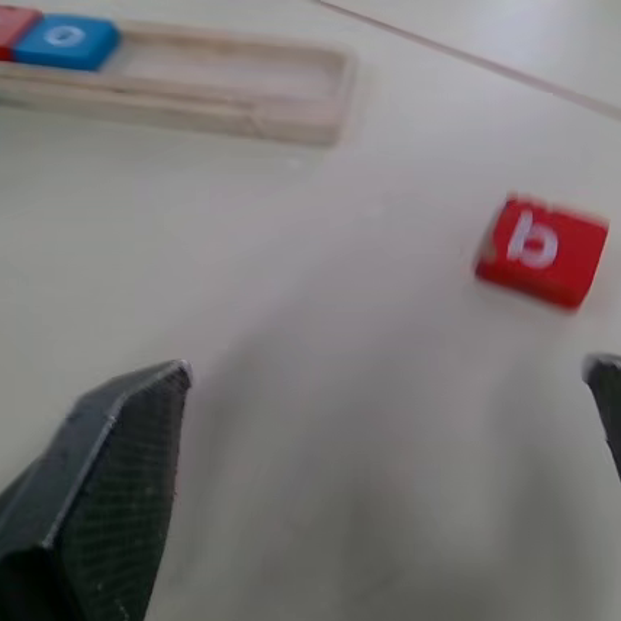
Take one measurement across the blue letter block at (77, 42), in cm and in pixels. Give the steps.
Physical size ~ 3.3 cm
Endpoints: (23, 37), (114, 46)
Apparent size = sqrt((114 - 23)**2 + (46 - 37)**2) = 91 px
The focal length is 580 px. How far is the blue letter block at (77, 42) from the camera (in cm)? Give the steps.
Depth = focal length * physical size / apparent size = 580 * 3.3 / 91 = 21.0 cm
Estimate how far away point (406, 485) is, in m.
0.12
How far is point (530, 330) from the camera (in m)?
0.15
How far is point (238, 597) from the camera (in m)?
0.11
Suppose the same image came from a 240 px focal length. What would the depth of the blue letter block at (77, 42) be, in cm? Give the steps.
Depth = focal length * physical size / apparent size = 240 * 3.3 / 91 = 8.7 cm
